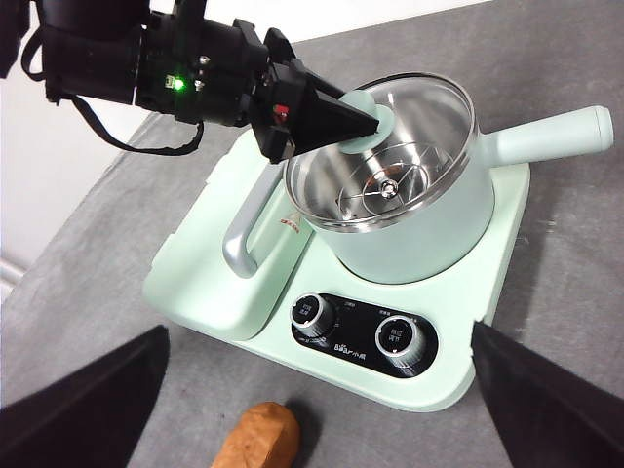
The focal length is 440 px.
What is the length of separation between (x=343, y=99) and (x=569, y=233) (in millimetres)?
230

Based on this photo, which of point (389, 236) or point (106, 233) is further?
point (106, 233)

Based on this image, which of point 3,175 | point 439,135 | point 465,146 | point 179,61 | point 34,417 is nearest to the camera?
point 34,417

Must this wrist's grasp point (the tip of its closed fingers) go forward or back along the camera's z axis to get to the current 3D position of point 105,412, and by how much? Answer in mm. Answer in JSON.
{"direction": "back", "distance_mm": 31}

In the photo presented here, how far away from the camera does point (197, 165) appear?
0.76 metres

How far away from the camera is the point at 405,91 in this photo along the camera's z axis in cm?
36.5

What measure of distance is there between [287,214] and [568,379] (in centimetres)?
35.7

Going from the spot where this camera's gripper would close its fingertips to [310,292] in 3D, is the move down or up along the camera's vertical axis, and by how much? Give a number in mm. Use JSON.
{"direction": "down", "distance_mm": 23}

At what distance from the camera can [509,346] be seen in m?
0.10

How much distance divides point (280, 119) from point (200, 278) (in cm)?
21.8

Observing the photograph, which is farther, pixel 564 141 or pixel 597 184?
pixel 597 184

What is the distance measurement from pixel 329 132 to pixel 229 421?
30.2cm

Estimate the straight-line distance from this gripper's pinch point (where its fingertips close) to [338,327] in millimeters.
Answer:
254

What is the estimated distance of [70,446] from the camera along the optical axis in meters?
0.08

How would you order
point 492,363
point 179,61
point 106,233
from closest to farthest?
point 492,363 < point 179,61 < point 106,233

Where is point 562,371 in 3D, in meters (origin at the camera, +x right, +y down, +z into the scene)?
(0.051, 0.029, 0.092)

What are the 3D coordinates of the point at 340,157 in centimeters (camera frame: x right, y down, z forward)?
(1.8, -6.4, 37.4)

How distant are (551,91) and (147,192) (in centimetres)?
64.1

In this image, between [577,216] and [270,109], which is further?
[577,216]

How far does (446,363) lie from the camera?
1.031 feet

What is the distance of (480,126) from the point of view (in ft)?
1.64

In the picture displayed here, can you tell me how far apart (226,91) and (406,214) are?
14.3 cm

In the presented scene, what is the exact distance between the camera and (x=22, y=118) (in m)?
0.89

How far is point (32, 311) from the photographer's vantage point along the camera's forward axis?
0.73m

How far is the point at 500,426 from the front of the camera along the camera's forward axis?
0.347ft

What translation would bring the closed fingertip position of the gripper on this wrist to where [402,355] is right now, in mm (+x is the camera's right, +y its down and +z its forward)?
(58, 58, 192)

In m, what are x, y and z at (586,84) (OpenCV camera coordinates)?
(0.282, -0.157, 0.467)
